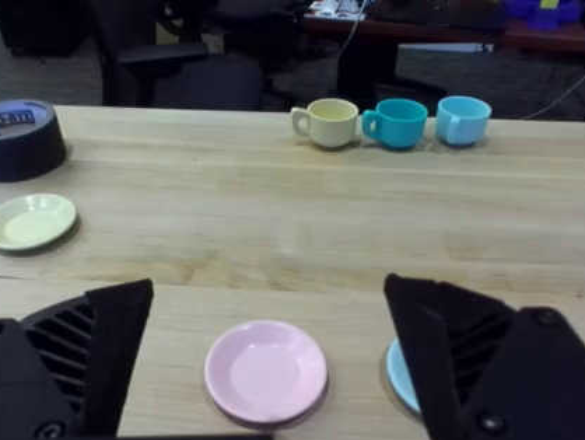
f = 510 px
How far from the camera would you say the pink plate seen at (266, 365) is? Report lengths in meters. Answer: 0.340 m
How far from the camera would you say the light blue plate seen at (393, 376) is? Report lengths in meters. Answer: 0.328 m
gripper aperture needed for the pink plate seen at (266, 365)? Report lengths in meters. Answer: 0.078 m
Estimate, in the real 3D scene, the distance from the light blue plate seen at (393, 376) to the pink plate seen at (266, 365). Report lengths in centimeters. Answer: 8.2 cm
